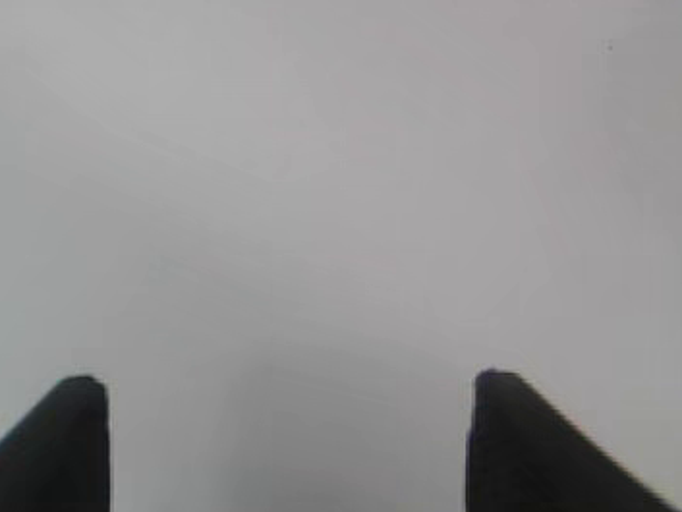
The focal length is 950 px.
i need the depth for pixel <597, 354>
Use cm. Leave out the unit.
38.1
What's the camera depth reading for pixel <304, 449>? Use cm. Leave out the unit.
36.7
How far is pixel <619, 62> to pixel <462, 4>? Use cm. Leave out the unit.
6.5
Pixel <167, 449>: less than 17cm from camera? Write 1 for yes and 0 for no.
0
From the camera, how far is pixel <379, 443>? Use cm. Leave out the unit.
37.2
